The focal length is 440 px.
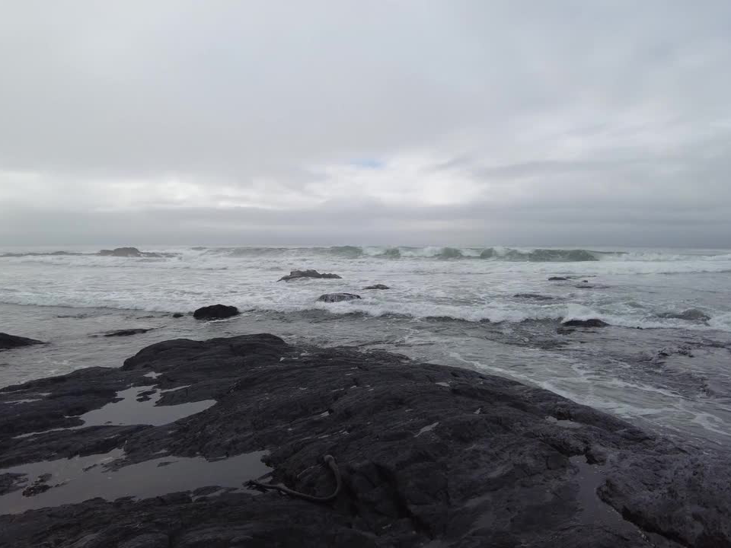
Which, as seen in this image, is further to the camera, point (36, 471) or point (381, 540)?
point (36, 471)

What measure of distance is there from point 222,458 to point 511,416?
2.89 meters

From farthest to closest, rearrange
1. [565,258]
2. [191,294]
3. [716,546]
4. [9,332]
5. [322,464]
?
[565,258]
[191,294]
[9,332]
[322,464]
[716,546]

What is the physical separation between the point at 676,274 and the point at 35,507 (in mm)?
34856

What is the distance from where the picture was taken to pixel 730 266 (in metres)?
35.9

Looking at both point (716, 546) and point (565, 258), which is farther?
point (565, 258)

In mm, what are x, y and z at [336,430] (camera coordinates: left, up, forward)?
(301, -1572, 4366)

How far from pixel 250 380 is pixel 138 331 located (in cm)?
681

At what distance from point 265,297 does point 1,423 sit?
42.8ft

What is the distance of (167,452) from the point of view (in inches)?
166

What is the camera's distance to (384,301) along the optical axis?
15894 mm

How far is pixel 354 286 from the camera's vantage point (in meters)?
21.8

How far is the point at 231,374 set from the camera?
6.72 m

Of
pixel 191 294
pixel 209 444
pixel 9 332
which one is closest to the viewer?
pixel 209 444

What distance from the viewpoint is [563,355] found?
348 inches

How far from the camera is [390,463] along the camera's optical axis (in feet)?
11.6

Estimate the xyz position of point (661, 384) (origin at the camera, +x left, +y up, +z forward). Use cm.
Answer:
(-461, -173, 698)

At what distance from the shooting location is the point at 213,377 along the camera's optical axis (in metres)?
6.62

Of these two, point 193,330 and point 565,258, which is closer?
point 193,330

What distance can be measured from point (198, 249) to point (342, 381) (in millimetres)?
72865

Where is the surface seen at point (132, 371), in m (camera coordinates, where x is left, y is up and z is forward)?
(3.85, -1.61, 7.05)

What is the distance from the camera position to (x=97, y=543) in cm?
261

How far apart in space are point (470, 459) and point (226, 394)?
3.47m
